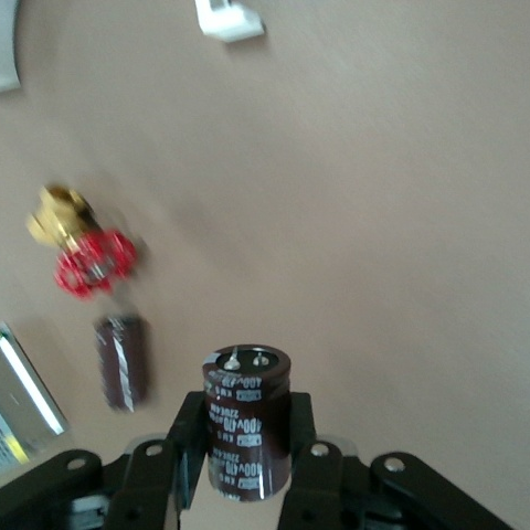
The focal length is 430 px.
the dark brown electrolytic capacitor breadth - 27 mm.
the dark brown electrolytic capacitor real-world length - 52 mm.
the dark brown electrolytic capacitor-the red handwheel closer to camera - The dark brown electrolytic capacitor.
